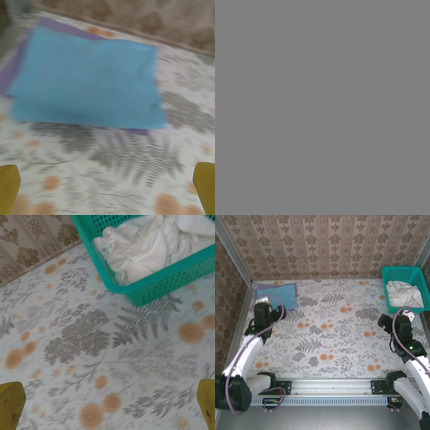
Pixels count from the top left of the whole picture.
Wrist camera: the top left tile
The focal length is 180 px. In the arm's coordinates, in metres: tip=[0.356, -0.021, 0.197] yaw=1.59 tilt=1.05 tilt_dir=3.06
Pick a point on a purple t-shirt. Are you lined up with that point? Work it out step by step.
Purple t-shirt: pixel (6, 75)
Where the gripper would land if it went straight down: (83, 203)
Error right in the picture ≈ -0.150 m
Error up in the picture ≈ 0.196 m
Picture right, in the arm's axes = (cos(yaw), sin(yaw)) = (cos(1.59), sin(1.59)) = (-0.019, 1.000)
Picture up, in the arm's axes = (-sin(yaw), cos(yaw)) = (-1.000, -0.019)
Move = error right × picture right + error up × picture up = -0.150 × (-0.019, 1.000) + 0.196 × (-1.000, -0.019) = (-0.193, -0.154) m
New position = tip + move = (0.356, -0.021) + (-0.193, -0.154) = (0.163, -0.175) m
Length of the move = √((-0.193)² + (-0.154)²) = 0.247 m
Lined up (within 0.02 m)? 0.247 ≥ 0.02, so no
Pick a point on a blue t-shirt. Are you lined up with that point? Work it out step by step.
Blue t-shirt: pixel (87, 83)
Where the gripper would land if it went straight down: (83, 203)
Error right in the picture ≈ -0.006 m (measured parallel to the ground, though from here the point appears right of the landing spot)
Error up in the picture ≈ 0.179 m
Picture right, in the arm's axes = (cos(yaw), sin(yaw)) = (cos(1.59), sin(1.59)) = (-0.019, 1.000)
Picture up, in the arm's axes = (-sin(yaw), cos(yaw)) = (-1.000, -0.019)
Move = error right × picture right + error up × picture up = -0.006 × (-0.019, 1.000) + 0.179 × (-1.000, -0.019) = (-0.179, -0.009) m
New position = tip + move = (0.356, -0.021) + (-0.179, -0.009) = (0.177, -0.030) m
Length of the move = √((-0.179)² + (-0.009)²) = 0.179 m
Lined up (within 0.02 m)? 0.179 ≥ 0.02, so no
